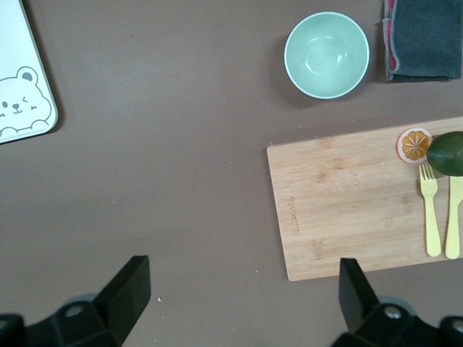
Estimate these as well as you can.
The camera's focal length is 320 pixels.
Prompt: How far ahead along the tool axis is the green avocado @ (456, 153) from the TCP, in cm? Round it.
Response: Approx. 29 centimeters.

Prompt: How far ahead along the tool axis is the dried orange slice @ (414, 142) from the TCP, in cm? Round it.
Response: Approx. 34 centimeters.

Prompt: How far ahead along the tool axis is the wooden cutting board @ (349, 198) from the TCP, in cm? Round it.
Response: Approx. 36 centimeters.

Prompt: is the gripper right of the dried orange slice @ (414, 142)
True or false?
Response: false

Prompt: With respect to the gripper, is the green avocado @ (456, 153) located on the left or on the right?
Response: The answer is right.

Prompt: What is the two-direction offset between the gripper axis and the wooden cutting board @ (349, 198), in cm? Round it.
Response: You'd move 14 centimeters to the right and 6 centimeters down.

